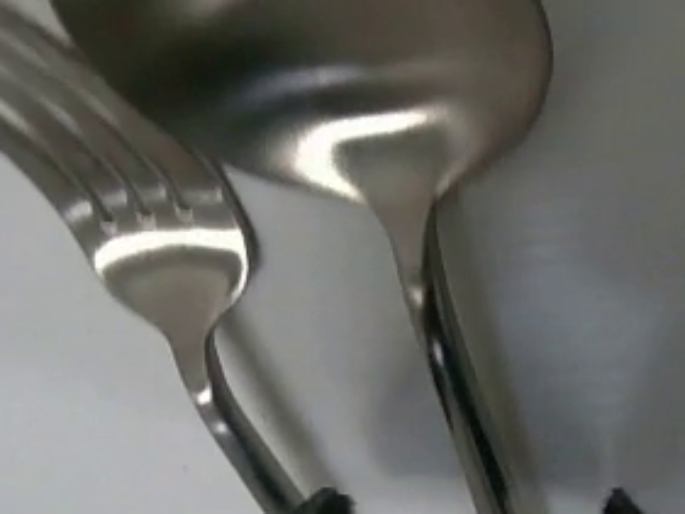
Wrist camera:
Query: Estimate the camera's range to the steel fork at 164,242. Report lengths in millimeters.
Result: 138
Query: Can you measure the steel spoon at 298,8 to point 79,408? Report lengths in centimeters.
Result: 9.3
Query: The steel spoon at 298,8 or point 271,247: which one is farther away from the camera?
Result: point 271,247
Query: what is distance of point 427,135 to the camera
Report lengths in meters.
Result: 0.111
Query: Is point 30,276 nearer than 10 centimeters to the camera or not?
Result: no
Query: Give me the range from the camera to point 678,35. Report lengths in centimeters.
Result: 10.0
